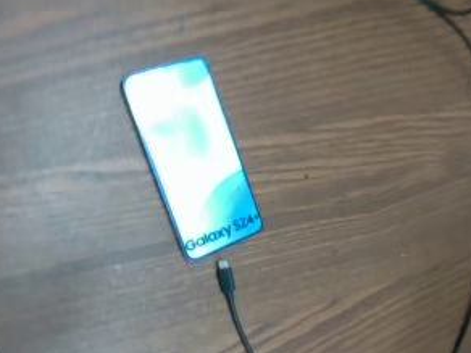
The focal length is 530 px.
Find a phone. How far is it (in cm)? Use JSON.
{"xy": [171, 94], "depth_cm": 43.0}
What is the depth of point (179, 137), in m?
0.431
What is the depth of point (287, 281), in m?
0.475
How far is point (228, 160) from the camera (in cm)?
44.8
